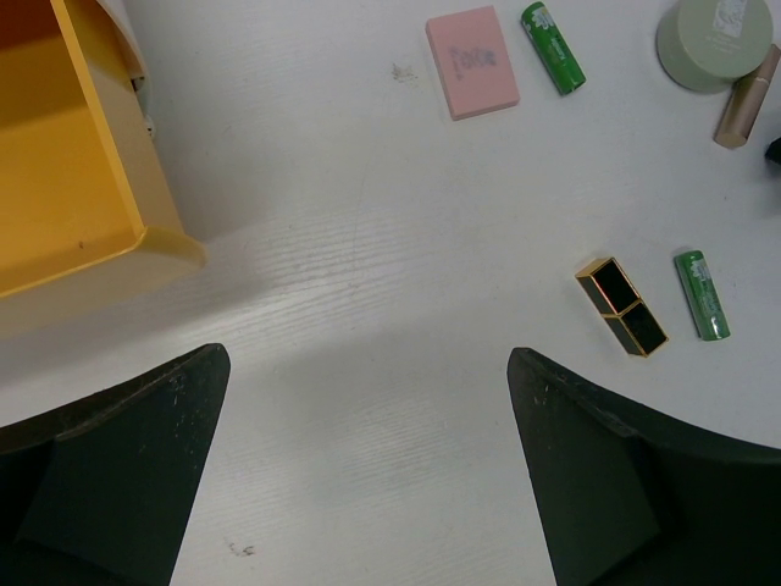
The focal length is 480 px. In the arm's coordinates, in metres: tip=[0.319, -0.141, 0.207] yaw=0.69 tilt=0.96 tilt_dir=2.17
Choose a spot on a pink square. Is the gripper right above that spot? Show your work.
Pink square: pixel (467, 39)
Where the gripper would land: (343, 344)
Error right in the picture ≈ 0.087 m
Error up in the picture ≈ 0.222 m
Picture right, in the arm's axes = (cos(yaw), sin(yaw)) = (cos(0.69), sin(0.69)) = (0.771, 0.637)
Picture up, in the arm's axes = (-sin(yaw), cos(yaw)) = (-0.637, 0.771)
Move = error right × picture right + error up × picture up = 0.087 × (0.771, 0.637) + 0.222 × (-0.637, 0.771) = (-0.074, 0.227) m
New position = tip + move = (0.319, -0.141) + (-0.074, 0.227) = (0.245, 0.086) m
Length of the move = √((-0.074)² + 0.227²) = 0.239 m
Lined up (within 0.02 m)? 0.239 ≥ 0.02, so no
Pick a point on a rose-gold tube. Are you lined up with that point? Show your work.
Rose-gold tube: pixel (749, 92)
Where the gripper would land: (343, 344)
Error right in the picture ≈ 0.303 m
Error up in the picture ≈ 0.192 m
Picture right, in the arm's axes = (cos(yaw), sin(yaw)) = (cos(0.69), sin(0.69)) = (0.771, 0.637)
Picture up, in the arm's axes = (-sin(yaw), cos(yaw)) = (-0.637, 0.771)
Move = error right × picture right + error up × picture up = 0.303 × (0.771, 0.637) + 0.192 × (-0.637, 0.771) = (0.111, 0.341) m
New position = tip + move = (0.319, -0.141) + (0.111, 0.341) = (0.430, 0.200) m
Length of the move = √(0.111² + 0.341²) = 0.359 m
Lined up (within 0.02 m)? 0.359 ≥ 0.02, so no
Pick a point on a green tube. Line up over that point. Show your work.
Green tube: pixel (692, 269)
Where the gripper would land: (343, 344)
Error right in the picture ≈ 0.257 m
Error up in the picture ≈ 0.057 m
Picture right, in the arm's axes = (cos(yaw), sin(yaw)) = (cos(0.69), sin(0.69)) = (0.771, 0.637)
Picture up, in the arm's axes = (-sin(yaw), cos(yaw)) = (-0.637, 0.771)
Move = error right × picture right + error up × picture up = 0.257 × (0.771, 0.637) + 0.057 × (-0.637, 0.771) = (0.162, 0.208) m
New position = tip + move = (0.319, -0.141) + (0.162, 0.208) = (0.481, 0.067) m
Length of the move = √(0.162² + 0.208²) = 0.264 m
Already lined up (within 0.02 m)? 0.264 ≥ 0.02, so no
